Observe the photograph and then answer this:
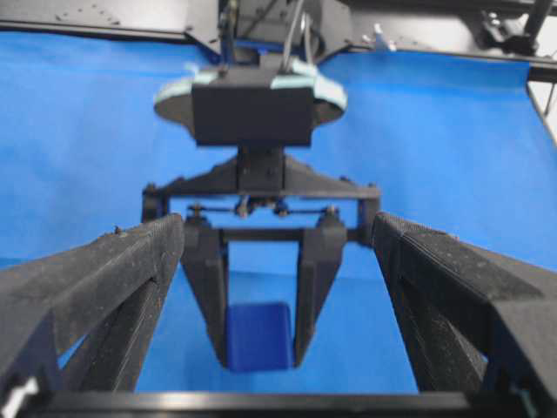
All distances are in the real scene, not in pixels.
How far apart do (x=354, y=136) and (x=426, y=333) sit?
0.45 m

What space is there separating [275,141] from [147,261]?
15.1 centimetres

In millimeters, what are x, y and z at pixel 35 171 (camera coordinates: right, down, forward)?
(-214, -31, 507)

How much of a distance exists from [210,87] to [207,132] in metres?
0.02

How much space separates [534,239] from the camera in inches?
19.46

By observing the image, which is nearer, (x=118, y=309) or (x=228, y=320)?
(x=118, y=309)

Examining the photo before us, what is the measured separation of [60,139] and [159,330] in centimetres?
23.7

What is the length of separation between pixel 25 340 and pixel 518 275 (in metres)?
0.09

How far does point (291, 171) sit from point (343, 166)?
0.23 metres

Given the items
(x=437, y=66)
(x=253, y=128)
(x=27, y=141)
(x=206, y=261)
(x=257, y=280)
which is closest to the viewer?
(x=253, y=128)

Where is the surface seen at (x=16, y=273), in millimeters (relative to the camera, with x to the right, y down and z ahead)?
(-49, 13, 108)

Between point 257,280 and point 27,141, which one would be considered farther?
point 27,141

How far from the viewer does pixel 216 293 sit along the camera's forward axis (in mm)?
314

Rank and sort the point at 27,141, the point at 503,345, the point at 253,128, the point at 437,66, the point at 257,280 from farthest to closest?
the point at 437,66 > the point at 27,141 > the point at 257,280 > the point at 253,128 > the point at 503,345

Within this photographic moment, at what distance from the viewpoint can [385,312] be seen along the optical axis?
0.43m

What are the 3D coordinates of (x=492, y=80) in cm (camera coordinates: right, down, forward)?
(26.0, -14.5, 64.3)

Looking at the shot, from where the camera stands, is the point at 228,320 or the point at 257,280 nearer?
the point at 228,320

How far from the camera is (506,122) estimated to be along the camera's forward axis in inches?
23.89

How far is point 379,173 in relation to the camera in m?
0.54

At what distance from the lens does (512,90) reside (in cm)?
64.6

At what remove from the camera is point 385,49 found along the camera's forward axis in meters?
0.65

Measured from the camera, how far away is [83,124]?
0.56 m

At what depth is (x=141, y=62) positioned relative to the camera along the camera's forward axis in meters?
0.63
